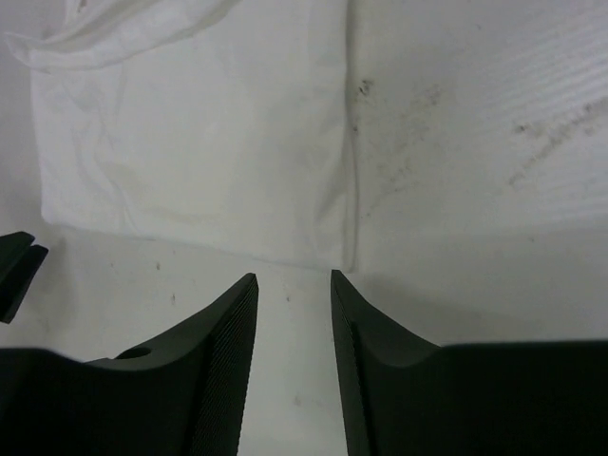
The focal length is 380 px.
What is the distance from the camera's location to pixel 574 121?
127mm

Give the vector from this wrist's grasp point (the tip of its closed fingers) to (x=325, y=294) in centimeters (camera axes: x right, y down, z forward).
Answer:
(1.5, 1.4, 4.7)

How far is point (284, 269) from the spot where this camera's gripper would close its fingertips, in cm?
6.1

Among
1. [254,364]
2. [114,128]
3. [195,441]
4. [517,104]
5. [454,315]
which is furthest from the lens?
[114,128]

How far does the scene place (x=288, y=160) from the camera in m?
0.20

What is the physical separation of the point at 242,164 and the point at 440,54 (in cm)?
11.9

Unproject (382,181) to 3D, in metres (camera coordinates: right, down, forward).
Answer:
(0.035, -0.023, 0.170)

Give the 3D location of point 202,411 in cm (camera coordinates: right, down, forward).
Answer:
(-2.1, 3.6, 7.5)

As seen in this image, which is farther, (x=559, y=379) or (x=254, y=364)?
(x=254, y=364)

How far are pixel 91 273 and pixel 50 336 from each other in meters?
0.14

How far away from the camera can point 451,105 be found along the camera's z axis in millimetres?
149

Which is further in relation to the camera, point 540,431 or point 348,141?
point 348,141

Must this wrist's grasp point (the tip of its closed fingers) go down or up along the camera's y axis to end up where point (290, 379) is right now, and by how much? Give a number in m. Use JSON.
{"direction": "down", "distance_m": 0.067}

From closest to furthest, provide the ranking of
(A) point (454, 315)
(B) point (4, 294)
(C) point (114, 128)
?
(A) point (454, 315)
(C) point (114, 128)
(B) point (4, 294)

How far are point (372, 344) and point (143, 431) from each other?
0.04 meters

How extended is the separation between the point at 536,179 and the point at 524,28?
54 mm

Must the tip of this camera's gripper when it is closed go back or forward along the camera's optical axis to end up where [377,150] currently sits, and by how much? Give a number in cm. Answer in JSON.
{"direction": "forward", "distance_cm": 2.1}

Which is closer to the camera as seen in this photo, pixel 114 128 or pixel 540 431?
pixel 540 431

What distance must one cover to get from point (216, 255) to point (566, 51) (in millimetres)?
202

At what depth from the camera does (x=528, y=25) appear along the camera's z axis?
0.13 meters

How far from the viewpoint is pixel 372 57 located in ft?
0.54

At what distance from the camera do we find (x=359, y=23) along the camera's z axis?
16.7 cm

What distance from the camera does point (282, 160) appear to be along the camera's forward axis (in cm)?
20.1

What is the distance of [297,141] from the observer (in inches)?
7.66

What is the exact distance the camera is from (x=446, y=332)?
0.529 feet

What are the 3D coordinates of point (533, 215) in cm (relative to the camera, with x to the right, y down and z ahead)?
(8.5, -0.6, 13.7)

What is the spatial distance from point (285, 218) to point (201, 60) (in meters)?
0.11
